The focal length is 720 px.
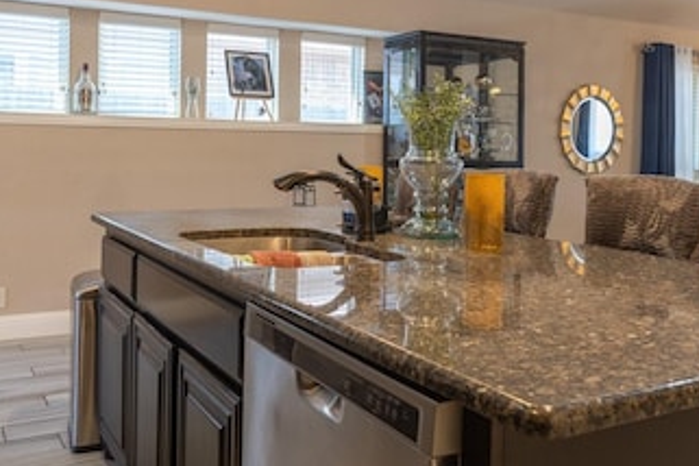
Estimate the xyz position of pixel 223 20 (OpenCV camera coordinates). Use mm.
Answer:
(-874, -1468, 4764)

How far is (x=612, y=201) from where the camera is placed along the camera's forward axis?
2.38 m

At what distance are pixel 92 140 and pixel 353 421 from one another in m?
3.68

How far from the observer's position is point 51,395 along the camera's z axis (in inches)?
132

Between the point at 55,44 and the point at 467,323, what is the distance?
401cm

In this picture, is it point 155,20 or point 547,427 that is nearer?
point 547,427

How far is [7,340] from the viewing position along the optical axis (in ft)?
13.6

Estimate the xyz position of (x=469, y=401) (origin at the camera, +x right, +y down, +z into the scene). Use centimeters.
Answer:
(14, 19, 87)

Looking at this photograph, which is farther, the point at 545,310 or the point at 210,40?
the point at 210,40

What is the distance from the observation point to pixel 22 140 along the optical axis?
4079 millimetres

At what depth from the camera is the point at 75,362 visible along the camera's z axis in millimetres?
2786

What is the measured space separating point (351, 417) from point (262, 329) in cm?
32

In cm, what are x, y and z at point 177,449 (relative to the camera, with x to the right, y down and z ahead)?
(-44, 54, 188)

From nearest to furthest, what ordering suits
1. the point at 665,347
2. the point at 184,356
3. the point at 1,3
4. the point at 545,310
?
the point at 665,347
the point at 545,310
the point at 184,356
the point at 1,3

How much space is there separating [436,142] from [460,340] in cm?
120

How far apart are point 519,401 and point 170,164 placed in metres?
4.02

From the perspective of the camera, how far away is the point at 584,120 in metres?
6.45

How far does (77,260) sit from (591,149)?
14.7 feet

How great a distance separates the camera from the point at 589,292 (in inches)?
57.0

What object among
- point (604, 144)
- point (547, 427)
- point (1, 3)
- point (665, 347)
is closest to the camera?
point (547, 427)

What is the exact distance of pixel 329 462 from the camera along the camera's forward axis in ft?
3.74

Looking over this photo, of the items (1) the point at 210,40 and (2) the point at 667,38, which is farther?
(2) the point at 667,38

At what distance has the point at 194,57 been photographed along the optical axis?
4.79 meters
